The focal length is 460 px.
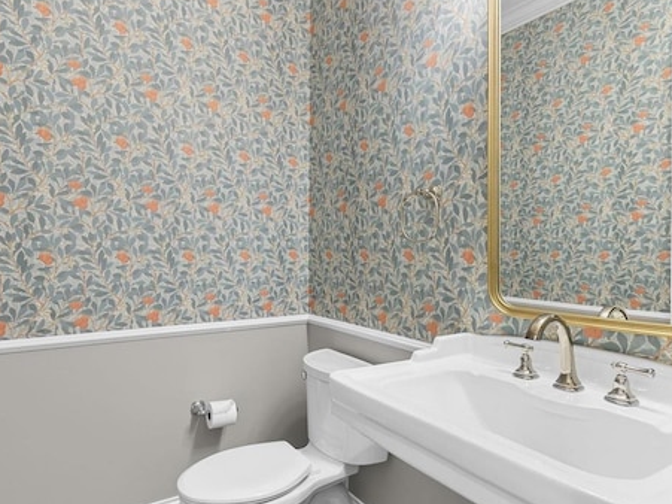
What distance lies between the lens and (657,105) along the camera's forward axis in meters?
1.09

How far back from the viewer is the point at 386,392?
1090 millimetres

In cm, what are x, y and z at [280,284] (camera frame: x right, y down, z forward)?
(-27, 15, 219)

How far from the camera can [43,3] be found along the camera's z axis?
1.61m

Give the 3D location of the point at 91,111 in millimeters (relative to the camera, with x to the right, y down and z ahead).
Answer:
(-931, -534, 1702)

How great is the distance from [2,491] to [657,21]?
2371 mm

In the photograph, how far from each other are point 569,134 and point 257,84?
137 cm

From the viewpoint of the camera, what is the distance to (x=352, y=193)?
199cm

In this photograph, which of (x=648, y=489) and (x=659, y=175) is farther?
(x=659, y=175)

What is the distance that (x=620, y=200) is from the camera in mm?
1159

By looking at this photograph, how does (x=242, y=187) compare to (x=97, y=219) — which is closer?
(x=97, y=219)

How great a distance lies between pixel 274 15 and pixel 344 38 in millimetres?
382

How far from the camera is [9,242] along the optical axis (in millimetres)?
1563

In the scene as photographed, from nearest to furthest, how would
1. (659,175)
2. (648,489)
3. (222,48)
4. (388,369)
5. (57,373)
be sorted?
(648,489) < (659,175) < (388,369) < (57,373) < (222,48)

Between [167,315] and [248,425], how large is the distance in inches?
24.5

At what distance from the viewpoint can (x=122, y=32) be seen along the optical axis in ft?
5.76

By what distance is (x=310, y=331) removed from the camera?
2.24m

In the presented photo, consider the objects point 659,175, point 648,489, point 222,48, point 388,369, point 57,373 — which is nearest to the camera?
point 648,489

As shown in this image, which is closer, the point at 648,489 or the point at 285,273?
the point at 648,489

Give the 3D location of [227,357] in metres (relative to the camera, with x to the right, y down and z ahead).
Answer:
(-0.48, 0.47, 2.01)

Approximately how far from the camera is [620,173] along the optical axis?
45.6 inches

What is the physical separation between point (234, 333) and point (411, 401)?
3.86 feet

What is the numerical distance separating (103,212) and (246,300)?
0.71 metres
